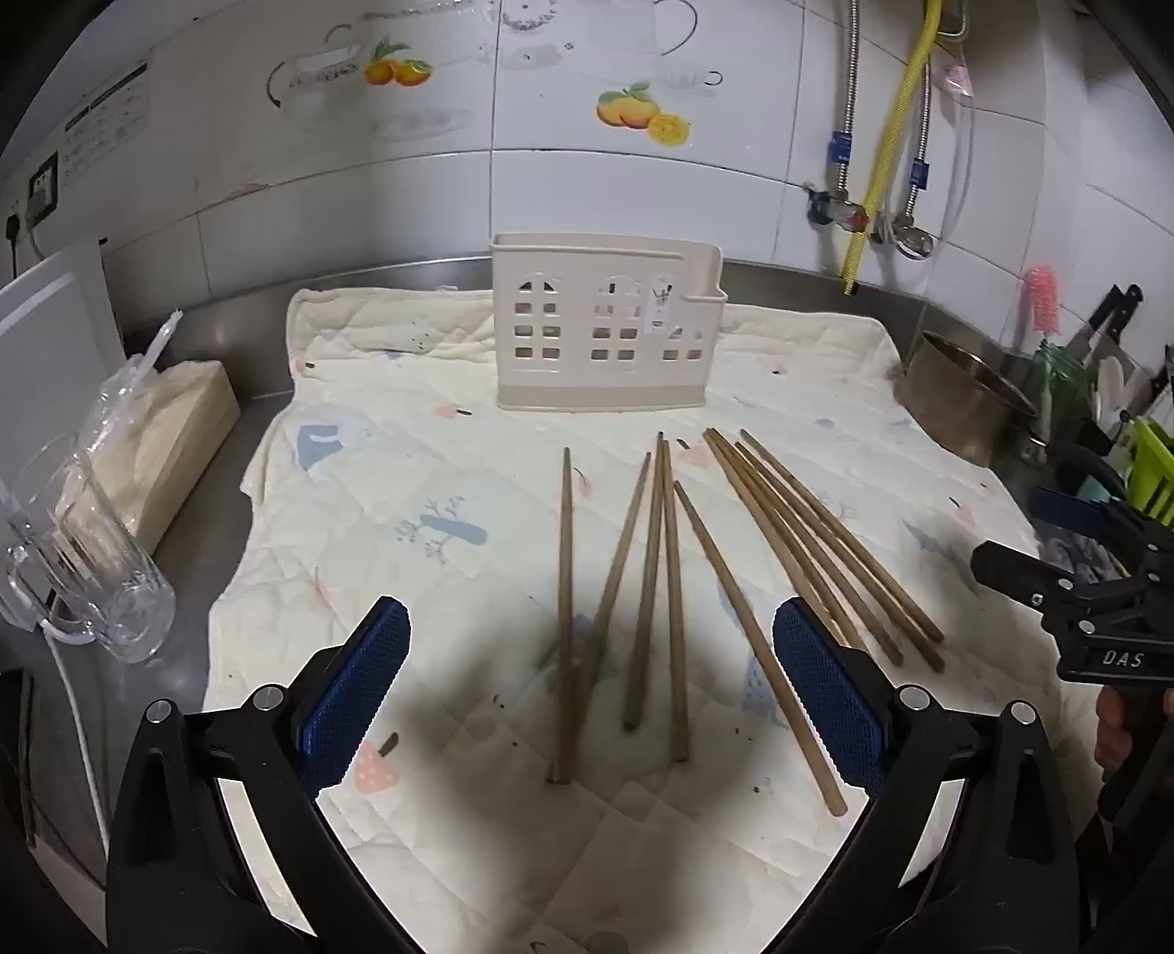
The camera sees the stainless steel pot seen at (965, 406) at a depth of 356 mm.
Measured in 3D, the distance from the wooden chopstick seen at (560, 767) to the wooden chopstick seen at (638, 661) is 68 mm.
